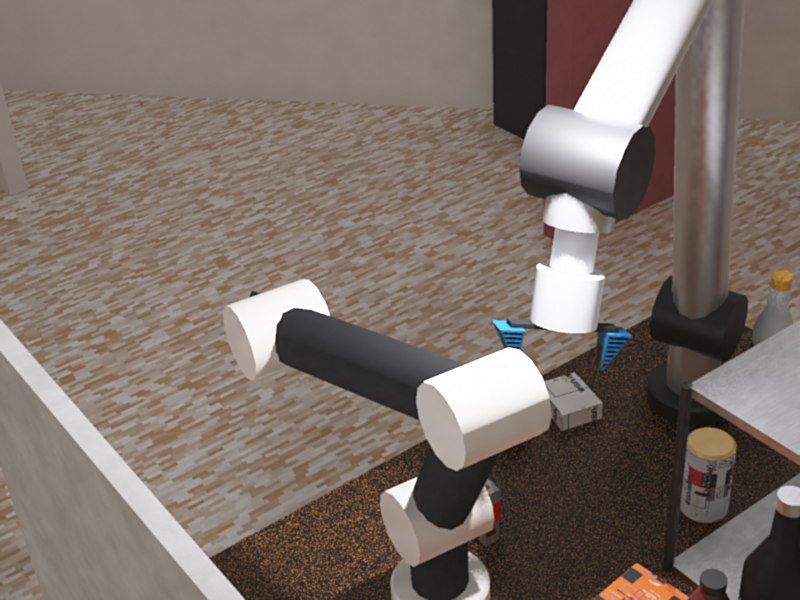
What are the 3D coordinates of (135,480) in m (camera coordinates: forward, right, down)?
(0.943, -0.212, 0.144)

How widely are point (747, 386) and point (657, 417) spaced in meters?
0.442

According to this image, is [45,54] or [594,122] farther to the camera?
[45,54]

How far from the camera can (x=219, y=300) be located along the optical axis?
3.471m

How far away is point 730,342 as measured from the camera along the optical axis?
1.727 metres

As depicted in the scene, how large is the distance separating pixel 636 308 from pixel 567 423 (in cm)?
159.3

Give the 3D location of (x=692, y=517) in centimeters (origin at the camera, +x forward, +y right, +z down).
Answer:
(161.9, 40.2, 29.9)

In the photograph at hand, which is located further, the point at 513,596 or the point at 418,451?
the point at 418,451

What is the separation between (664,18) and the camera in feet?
4.202

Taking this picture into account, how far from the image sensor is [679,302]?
1.706 metres

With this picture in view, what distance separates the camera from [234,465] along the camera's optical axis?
2863mm

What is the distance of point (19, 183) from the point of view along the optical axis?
4.083 m

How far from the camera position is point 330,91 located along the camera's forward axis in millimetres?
4560

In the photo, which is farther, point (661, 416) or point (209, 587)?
point (661, 416)

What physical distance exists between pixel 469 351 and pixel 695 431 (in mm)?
1616

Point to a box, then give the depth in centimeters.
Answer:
(572, 401), 180.4 centimeters

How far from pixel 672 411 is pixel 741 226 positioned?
202.3 cm

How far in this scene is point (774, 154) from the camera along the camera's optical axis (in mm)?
4039
